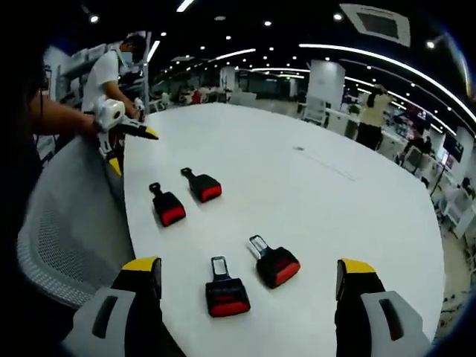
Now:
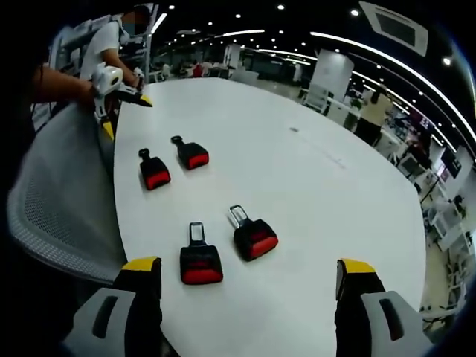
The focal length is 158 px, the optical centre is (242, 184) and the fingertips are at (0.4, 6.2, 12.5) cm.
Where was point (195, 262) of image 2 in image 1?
[222, 296]
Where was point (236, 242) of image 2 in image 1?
[259, 272]
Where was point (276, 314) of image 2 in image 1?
[302, 336]
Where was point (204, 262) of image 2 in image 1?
[231, 296]
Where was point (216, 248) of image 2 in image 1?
[240, 280]
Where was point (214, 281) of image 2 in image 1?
[242, 311]
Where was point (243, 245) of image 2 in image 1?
[267, 275]
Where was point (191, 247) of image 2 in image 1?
[215, 282]
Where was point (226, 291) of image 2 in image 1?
[254, 319]
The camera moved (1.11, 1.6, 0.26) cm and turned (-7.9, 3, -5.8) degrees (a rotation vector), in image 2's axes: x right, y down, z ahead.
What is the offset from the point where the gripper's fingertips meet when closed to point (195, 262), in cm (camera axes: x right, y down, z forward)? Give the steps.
Same point in image 1: (222, 296)
Lens distortion: large, but it has little effect on this depth
Without the rotation = (222, 296) rotated by (7.9, -3, 5.8) degrees = (206, 264)
Shift in x = 206 - 195 = 11 px
Pixels from centre = 206 - 242 = -36 px
Depth = (focal length · move right - pixels from centre · move ahead) / shift = (158 · 1.11 - (-36) · 0.26) / 11 = (175.38 - (-9.36)) / 11 = 184.74 / 11 = 16.8 cm
Right of the camera ≈ -5.6 cm
Down from the camera ≈ 9.4 cm
From the fingertips = (right, down, depth) - fingertips = (-5.6, 9.4, 16.8) - (0.4, 6.2, 12.5) = (-6.0, 3.2, 4.3) cm
Is that point where the fingertips would close? no
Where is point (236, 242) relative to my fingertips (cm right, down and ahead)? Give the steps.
Same point in image 1: (259, 272)
Lens distortion: too large to triangulate
Depth by eye ≈ 22.0 cm
Right of the camera ≈ -1.0 cm
Down from the camera ≈ 8.5 cm
From the fingertips = (right, down, depth) - fingertips = (-1.0, 8.5, 22.0) - (0.4, 6.2, 12.5) = (-1.4, 2.3, 9.5) cm
Is that point where the fingertips would close? no
